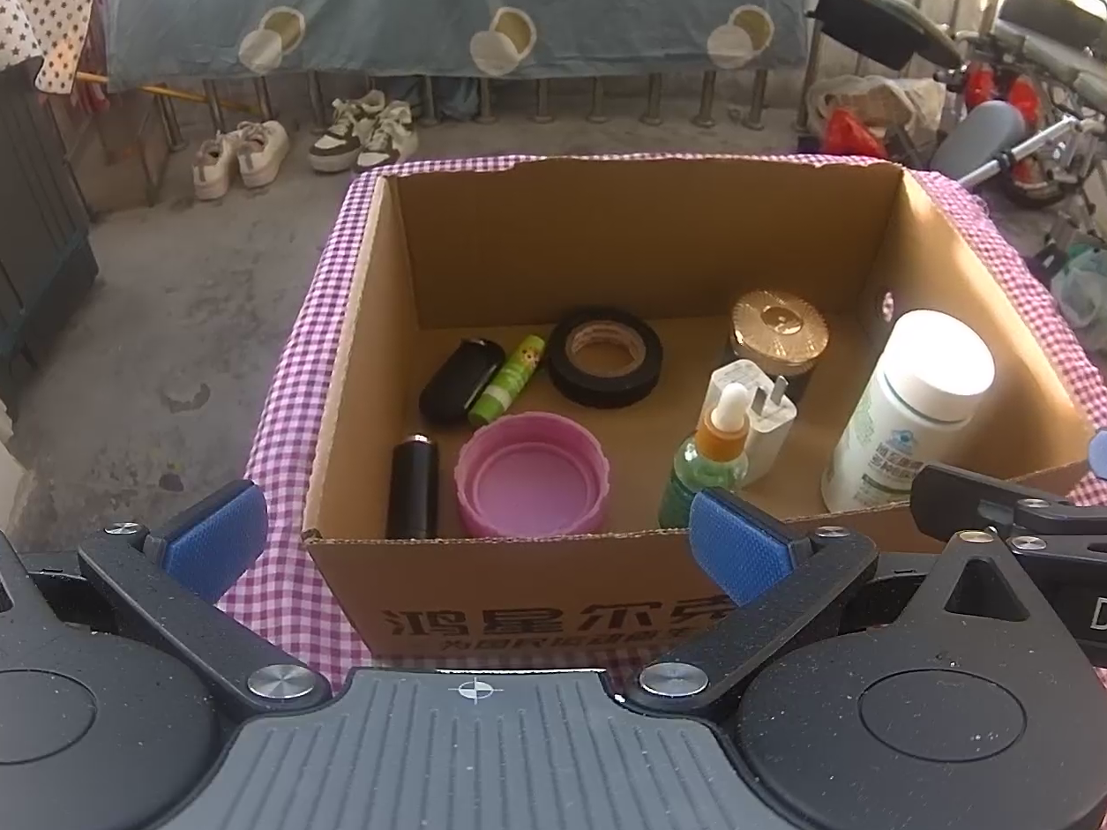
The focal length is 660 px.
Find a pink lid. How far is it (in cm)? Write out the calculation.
Position in the image: (532, 474)
Edges: (453, 475), (609, 475)
Span in the image = 609 − 453 = 156 px
Physical span ≈ 7.4 cm
Depth = focal length × physical span / span in the image = 660 × 7.4 / 156 = 31.3 cm
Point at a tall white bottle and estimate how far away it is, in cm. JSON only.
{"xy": [909, 411], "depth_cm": 22.7}
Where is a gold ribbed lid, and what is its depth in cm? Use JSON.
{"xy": [779, 327], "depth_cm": 33.3}
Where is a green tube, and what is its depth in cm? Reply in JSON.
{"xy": [508, 377], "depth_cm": 35.7}
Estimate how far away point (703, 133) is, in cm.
152.4
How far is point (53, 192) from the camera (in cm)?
105.3
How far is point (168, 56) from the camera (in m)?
1.428
